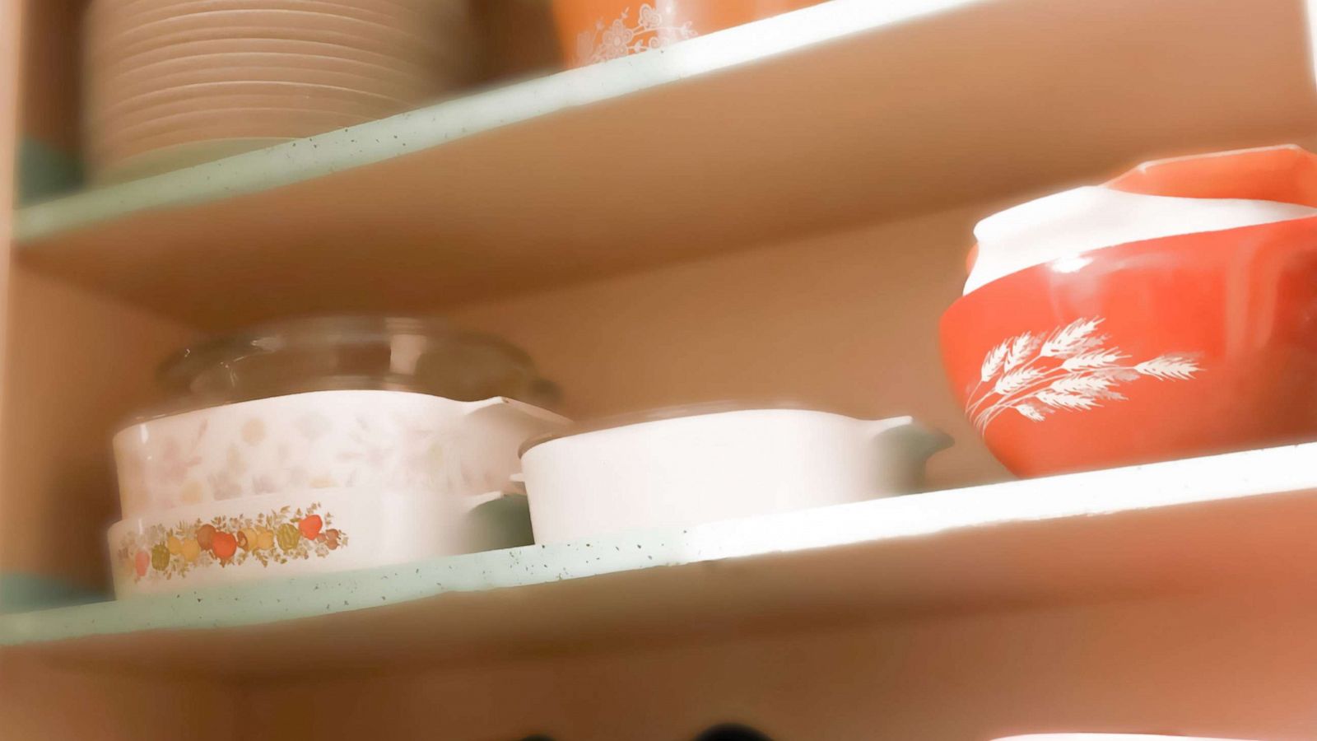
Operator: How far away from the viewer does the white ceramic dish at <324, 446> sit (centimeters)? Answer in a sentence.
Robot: Relative to the camera, the white ceramic dish at <324, 446> sits at a depth of 102.8 cm.
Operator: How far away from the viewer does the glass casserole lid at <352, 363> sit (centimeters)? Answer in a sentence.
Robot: Relative to the camera, the glass casserole lid at <352, 363> sits at a depth of 109.4 cm.
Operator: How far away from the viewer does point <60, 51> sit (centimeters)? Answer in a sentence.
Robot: Relative to the camera, point <60, 51> sits at a depth of 123.9 cm.
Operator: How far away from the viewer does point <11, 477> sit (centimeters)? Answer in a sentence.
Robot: Relative to the camera, point <11, 477> sits at a depth of 109.3 cm.
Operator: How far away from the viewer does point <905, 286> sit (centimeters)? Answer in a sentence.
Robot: Relative to the camera, point <905, 286> sits at a depth of 116.1 cm.
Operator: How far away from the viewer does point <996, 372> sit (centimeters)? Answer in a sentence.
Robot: Relative to the camera, point <996, 372> sits at a depth of 93.1 cm.
